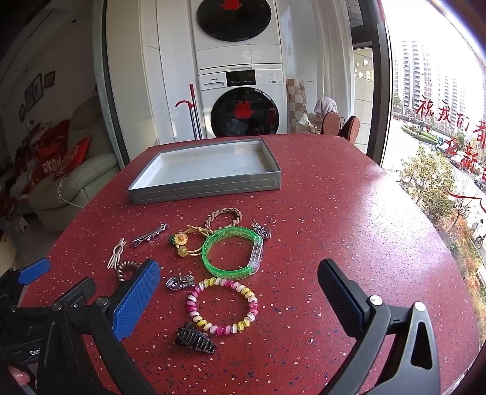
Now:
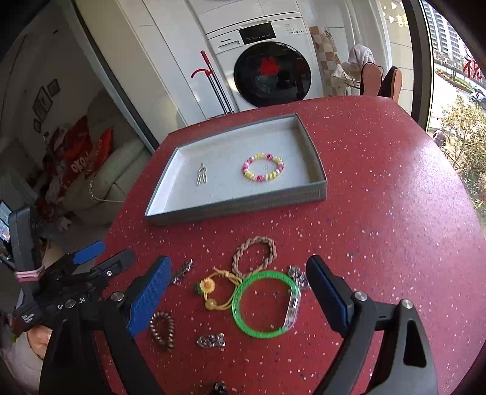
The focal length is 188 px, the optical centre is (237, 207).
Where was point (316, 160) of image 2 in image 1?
[274, 163]
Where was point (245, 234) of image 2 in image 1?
[215, 207]
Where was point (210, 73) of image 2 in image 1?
[192, 106]
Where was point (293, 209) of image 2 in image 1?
[254, 193]
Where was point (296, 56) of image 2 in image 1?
[269, 106]
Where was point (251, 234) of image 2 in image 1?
[220, 207]
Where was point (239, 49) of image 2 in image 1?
[222, 90]
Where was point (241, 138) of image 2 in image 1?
[214, 153]
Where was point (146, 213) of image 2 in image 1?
[130, 188]
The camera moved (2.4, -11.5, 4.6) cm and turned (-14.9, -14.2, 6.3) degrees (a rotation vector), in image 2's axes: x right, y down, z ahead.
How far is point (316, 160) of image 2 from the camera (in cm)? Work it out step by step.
In image 1: (274, 163)
Lens distortion: too large to triangulate
Depth by eye ≈ 24.7 cm
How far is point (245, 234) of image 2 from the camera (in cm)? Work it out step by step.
In image 1: (215, 207)
Lens distortion: small
Corrected for the turn = (215, 207) rotated by (14.9, 14.2, -6.3) degrees = (259, 157)
Disparity in y = 157 - 234 = -77 px
Pixels from centre = 157 - 207 = -50 px
Depth = (focal length * move down - pixels from centre * move ahead) / disparity = (188 * (-11.5) - (-50) * 4.6) / (-77) = (-2162 - (-230)) / (-77) = -1932 / (-77) = 25.1 cm
